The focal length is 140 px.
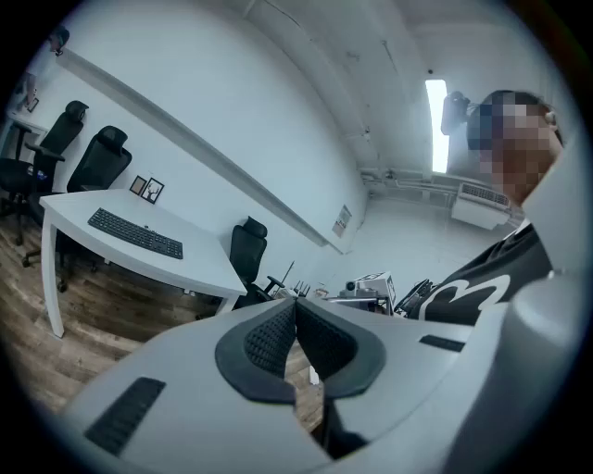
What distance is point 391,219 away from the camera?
2.562m

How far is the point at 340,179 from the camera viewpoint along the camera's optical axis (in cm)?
216.4

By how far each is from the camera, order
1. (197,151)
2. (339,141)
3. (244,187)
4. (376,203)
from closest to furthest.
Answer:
(197,151) → (244,187) → (339,141) → (376,203)

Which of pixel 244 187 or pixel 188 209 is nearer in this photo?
pixel 188 209

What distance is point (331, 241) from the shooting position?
8.032 ft

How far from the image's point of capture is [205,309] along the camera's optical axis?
119.6cm

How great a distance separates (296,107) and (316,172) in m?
0.863

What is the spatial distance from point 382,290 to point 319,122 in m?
2.134

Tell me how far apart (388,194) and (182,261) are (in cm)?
350.1

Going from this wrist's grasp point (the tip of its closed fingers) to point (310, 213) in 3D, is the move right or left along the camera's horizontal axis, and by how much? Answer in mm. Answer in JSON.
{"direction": "right", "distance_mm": 205}

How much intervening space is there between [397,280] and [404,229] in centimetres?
100.2

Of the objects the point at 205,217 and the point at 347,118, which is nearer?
the point at 205,217

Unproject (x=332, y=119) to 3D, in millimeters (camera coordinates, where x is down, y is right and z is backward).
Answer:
(-1721, 543, -1698)

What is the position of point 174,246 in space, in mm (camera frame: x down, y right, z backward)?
(55, -566, -532)

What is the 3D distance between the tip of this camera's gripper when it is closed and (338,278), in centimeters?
293.6

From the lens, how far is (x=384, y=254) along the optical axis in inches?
94.19

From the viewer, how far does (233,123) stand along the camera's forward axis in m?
1.013

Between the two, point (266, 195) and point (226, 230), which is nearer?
point (226, 230)

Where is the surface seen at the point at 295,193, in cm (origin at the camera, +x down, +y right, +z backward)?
(-50.8, -0.8, -167.8)

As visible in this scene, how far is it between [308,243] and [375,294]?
6.748ft

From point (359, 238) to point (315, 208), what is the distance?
4.891ft

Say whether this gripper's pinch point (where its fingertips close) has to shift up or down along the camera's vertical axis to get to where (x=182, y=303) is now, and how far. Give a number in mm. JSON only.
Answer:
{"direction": "down", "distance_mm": 611}

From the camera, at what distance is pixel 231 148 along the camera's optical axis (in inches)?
42.75

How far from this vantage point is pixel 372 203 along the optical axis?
299.6 centimetres

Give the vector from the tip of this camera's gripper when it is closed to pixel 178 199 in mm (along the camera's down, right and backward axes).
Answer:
(-381, -1087, -932)

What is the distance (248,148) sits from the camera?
118.6 cm

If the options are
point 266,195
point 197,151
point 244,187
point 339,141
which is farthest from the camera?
point 339,141
